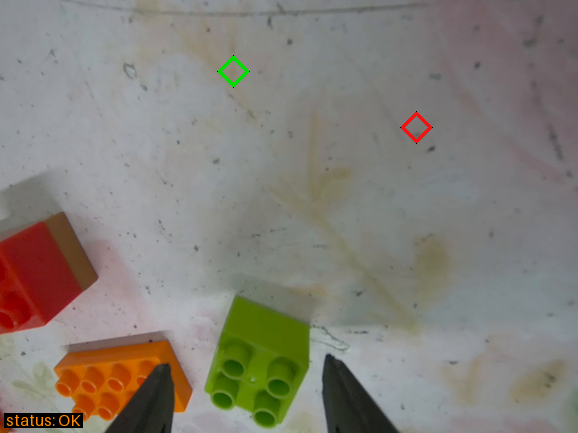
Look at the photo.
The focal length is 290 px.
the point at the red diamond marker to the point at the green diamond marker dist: 56 millimetres
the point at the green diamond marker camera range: 86 millimetres
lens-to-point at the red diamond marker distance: 89 millimetres
